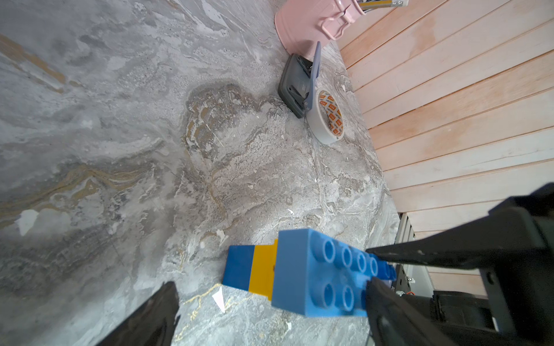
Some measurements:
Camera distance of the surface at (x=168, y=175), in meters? 0.159
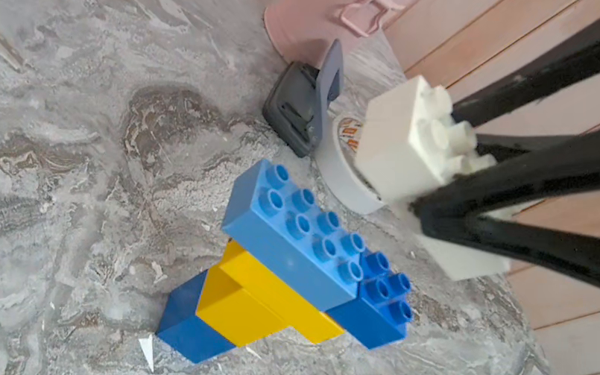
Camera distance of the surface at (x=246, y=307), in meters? 0.240
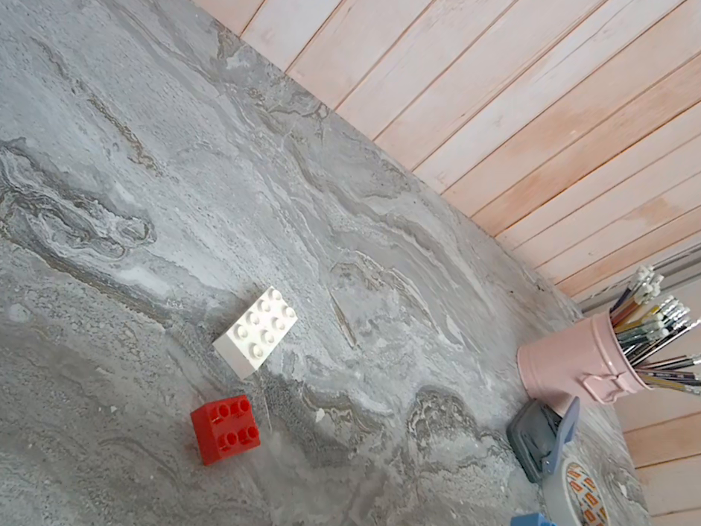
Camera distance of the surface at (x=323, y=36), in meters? 0.549
